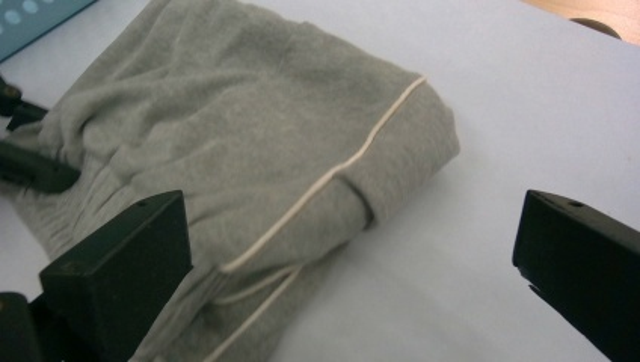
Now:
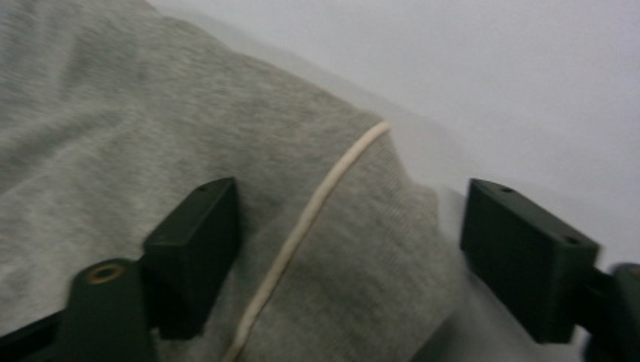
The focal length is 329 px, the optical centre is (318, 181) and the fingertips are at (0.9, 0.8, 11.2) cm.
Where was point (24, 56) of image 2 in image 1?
[197, 38]
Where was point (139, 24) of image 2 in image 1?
[289, 25]
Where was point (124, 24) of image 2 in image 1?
[279, 23]
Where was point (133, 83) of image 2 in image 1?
[269, 58]
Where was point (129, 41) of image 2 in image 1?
[282, 32]
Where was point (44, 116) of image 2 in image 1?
[202, 74]
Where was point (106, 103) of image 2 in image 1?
[246, 69]
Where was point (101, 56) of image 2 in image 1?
[255, 41]
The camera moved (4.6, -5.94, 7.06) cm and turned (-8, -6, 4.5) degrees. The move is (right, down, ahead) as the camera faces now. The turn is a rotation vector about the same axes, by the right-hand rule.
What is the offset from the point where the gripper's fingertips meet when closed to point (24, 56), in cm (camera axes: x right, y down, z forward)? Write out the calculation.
Match in image 1: (197, 38)
Lens distortion: small
Without the rotation = (197, 38) rotated by (8, 6, -4.5) degrees = (215, -5)
Parallax in x = 215 - 24 = 191 px
Pixels from centre = 215 - 318 = -103 px
Depth = (focal length * move right - pixels from centre * move ahead) / parallax = (329 * 4.6 - (-103) * 7.06) / 191 = (1513.4 - (-727.18)) / 191 = 2240.58 / 191 = 11.7 cm
Right of the camera ~ -10.6 cm
Down from the camera ~ -4.5 cm
Offset = (right, down, depth) - fingertips = (-10.6, -4.5, 11.7) - (0.9, 0.8, 11.2) = (-11.5, -5.3, 0.5) cm
Would closing now pinch that exact spot? no
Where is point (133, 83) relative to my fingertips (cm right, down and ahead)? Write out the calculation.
Match in image 1: (269, 58)
Lens distortion: small
Without the rotation = (269, 58) rotated by (8, 6, -4.5) degrees = (290, 7)
Parallax in x = 290 - 133 = 157 px
Pixels from centre = 290 - 318 = -28 px
Depth = (focal length * move right - pixels from centre * move ahead) / parallax = (329 * 4.6 - (-28) * 7.06) / 157 = (1513.4 - (-197.68)) / 157 = 1711.08 / 157 = 10.9 cm
Right of the camera = (x - centre x) * depth / focal length = (133 - 318) * 10.9 / 329 = -6.1 cm
Down from the camera = (y - centre y) * depth / focal length = (83 - 181) * 10.9 / 329 = -3.2 cm
Offset = (right, down, depth) - fingertips = (-6.1, -3.2, 10.9) - (0.9, 0.8, 11.2) = (-7.0, -4.0, -0.3) cm
Would closing now pinch that exact spot? no
